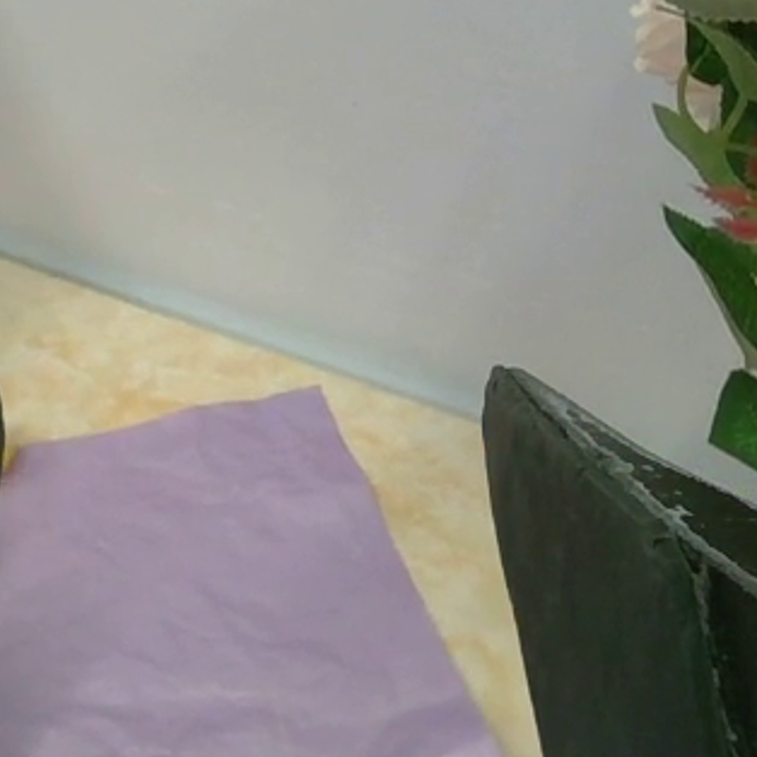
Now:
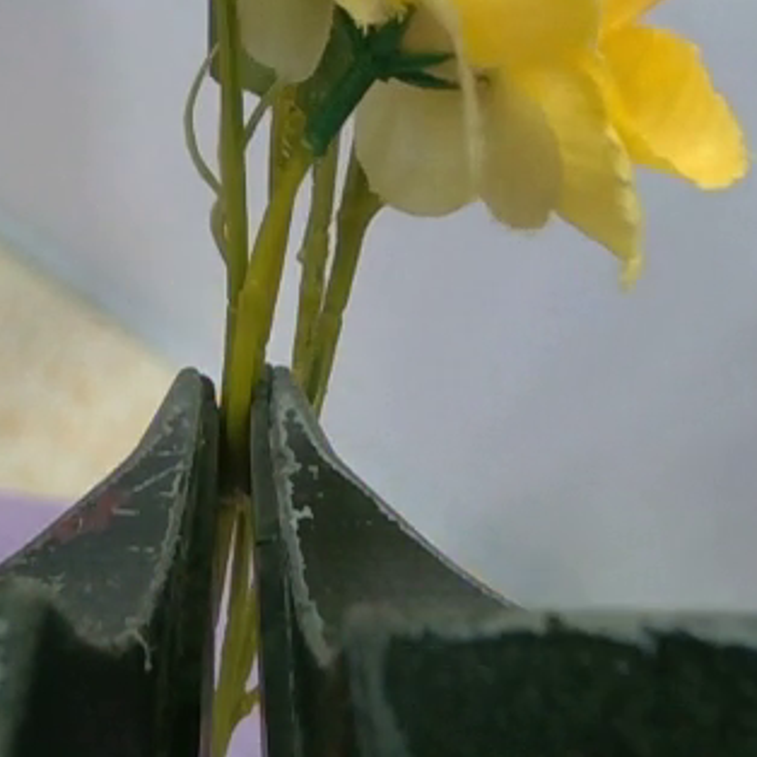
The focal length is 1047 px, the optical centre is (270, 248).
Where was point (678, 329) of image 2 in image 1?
[548, 115]
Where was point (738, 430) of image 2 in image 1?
[634, 193]
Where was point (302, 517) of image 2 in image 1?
on the gripper
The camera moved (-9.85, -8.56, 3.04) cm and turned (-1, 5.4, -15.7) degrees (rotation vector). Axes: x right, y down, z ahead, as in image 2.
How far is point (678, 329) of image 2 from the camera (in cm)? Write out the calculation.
In image 1: (548, 115)
Lens distortion: small
Without the rotation = (548, 115) rotated by (1, -5.4, 15.7) degrees = (474, 165)
Parallax in x = 474 − 678 = -204 px
Pixels from centre = 474 − 270 = 204 px
Depth = (focal length × move right − pixels from centre × move ahead) / parallax = (1047 × (-9.85) − 204 × 3.04) / (-204) = (-10312.95 − 620.16) / (-204) = -10933.11 / (-204) = 53.6 cm
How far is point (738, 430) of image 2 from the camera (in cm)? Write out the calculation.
In image 1: (634, 193)
Lens distortion: small
Without the rotation = (634, 193) rotated by (1, -5.4, 15.7) degrees = (532, 261)
Parallax in x = 532 − 738 = -206 px
Pixels from centre = 532 − 270 = 262 px
Depth = (focal length × move right − pixels from centre × move ahead) / parallax = (1047 × (-9.85) − 262 × 3.04) / (-206) = (-10312.95 − 796.48) / (-206) = -11109.43 / (-206) = 53.9 cm
